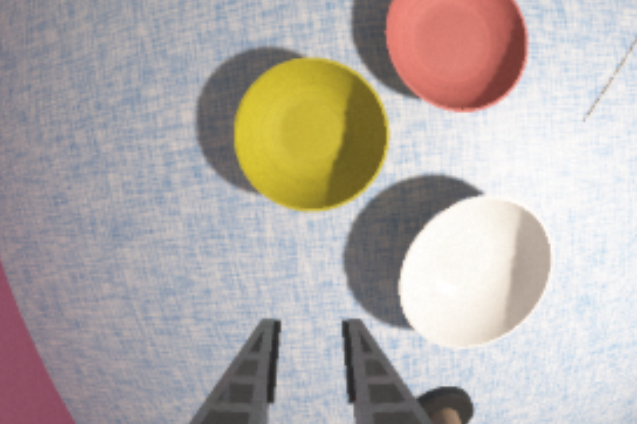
1. wrist view, how much up or down to line the jaws with the bowl located at [457, 38]? (in cm) A rough figure will do.
8 up
2. Are the jaws nearer the bowl located at [476, 272] or the bowl located at [312, 134]?
bowl located at [312, 134]
3. Sideways distance, fingertips to the bowl located at [457, 38]? (in cm) A rough figure will do.
15 right
4. Is pixel [113, 237] sitting left or right of the fingertips?
left
5. Camera view: pixel [134, 230] left or right of the gripper?
left
6. Would the bowl located at [457, 38] remain out ahead of the end effector after it moves 50 cm forward?
no
